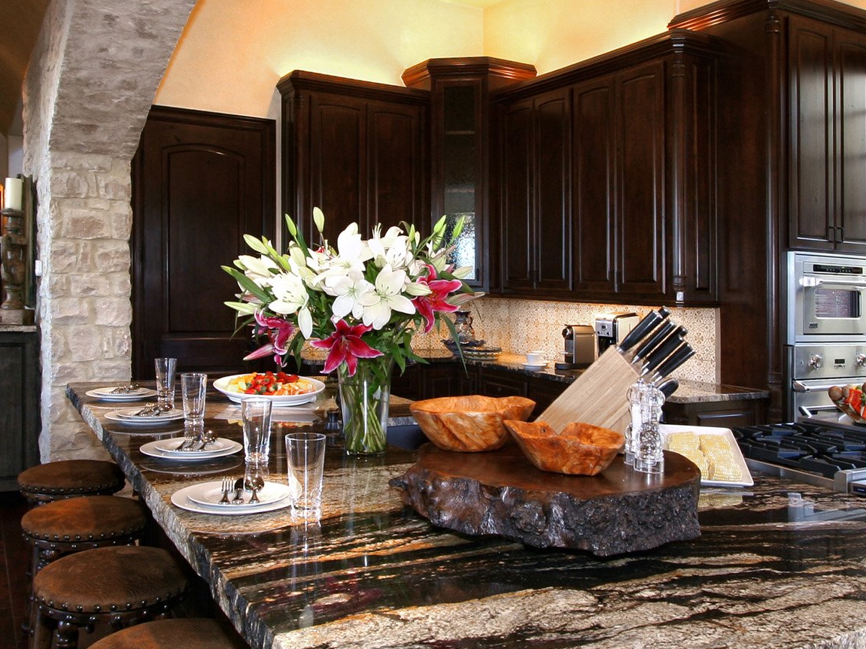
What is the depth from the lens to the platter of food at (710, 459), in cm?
199.3
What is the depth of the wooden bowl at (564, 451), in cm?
146.8
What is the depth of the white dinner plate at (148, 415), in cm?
266.2
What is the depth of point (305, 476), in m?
1.588
